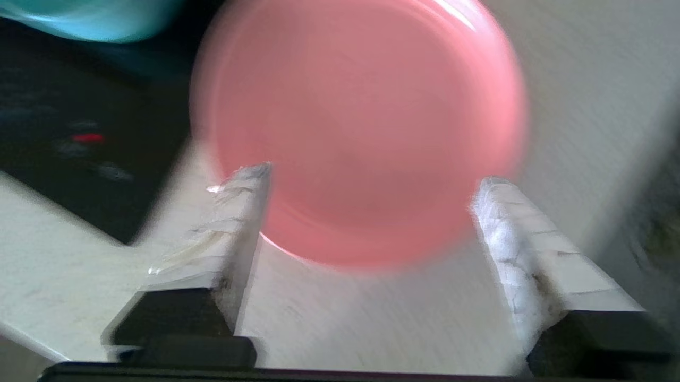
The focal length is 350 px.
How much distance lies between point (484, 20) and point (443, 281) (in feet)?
0.599

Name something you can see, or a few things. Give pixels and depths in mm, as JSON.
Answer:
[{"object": "teal bowl", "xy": [91, 18], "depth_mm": 186}, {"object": "dark hob", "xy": [64, 138], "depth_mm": 245}, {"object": "pink plate", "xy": [361, 121], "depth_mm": 239}]

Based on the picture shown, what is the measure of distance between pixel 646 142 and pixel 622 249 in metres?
0.239

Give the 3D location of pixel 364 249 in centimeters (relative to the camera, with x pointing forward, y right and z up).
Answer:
(23.5, 1.7, -3.9)

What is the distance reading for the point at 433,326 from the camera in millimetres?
252

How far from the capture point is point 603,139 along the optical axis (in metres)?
0.245

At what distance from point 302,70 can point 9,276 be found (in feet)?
0.886

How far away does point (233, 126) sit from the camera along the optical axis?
9.19 inches

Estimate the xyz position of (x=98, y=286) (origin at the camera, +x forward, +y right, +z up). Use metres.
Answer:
(0.257, -0.183, -0.072)

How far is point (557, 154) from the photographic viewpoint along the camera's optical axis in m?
0.246

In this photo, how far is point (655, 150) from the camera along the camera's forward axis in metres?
0.242

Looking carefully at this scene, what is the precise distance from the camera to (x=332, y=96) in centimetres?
23.8

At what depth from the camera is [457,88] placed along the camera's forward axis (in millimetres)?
238

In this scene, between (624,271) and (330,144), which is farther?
(624,271)

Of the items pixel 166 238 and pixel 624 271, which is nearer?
pixel 166 238

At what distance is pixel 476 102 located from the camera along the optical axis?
24.0 centimetres

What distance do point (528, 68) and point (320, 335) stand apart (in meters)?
0.248
